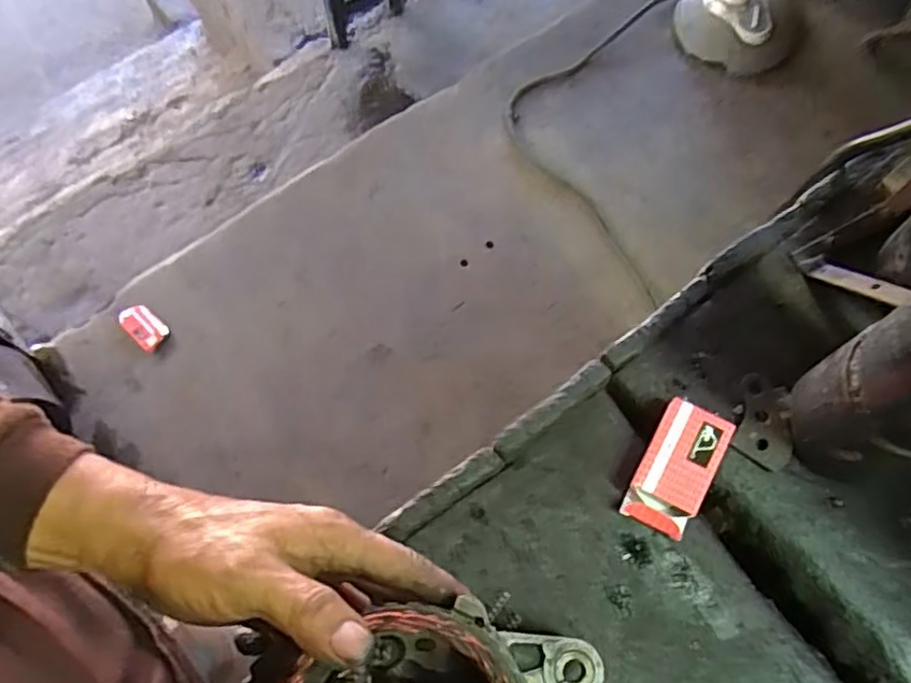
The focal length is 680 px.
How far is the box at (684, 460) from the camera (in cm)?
41.7
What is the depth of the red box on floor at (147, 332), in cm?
131.0
